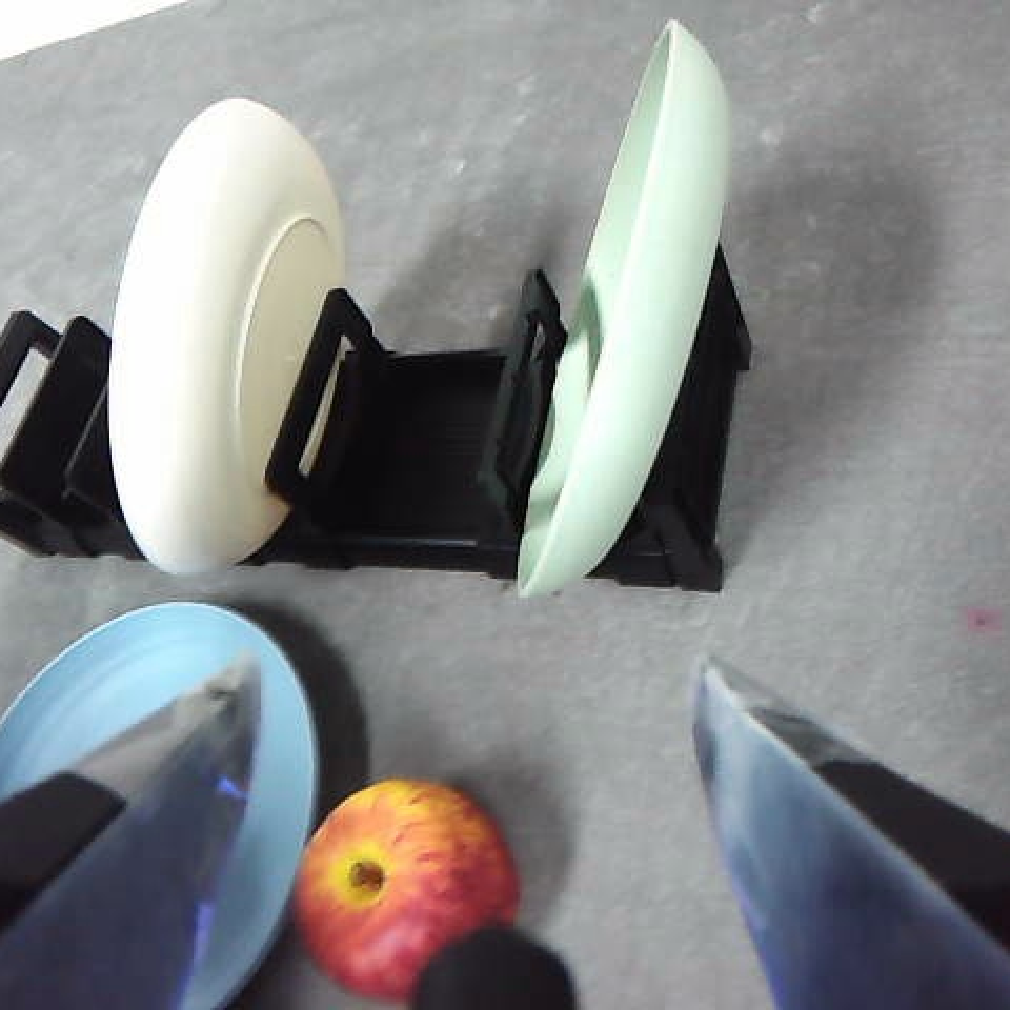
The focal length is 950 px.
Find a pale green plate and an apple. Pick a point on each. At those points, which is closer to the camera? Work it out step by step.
Pale green plate: pixel (632, 316), depth: about 25.0 cm
Apple: pixel (407, 884), depth: about 30.5 cm
Depths: 25.0 < 30.5
Closer: pale green plate
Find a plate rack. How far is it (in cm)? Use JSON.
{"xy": [421, 453], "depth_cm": 46.4}
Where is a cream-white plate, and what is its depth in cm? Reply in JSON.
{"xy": [221, 327], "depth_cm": 33.2}
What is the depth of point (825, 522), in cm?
36.9
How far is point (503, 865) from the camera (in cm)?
32.8
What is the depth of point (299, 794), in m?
0.394
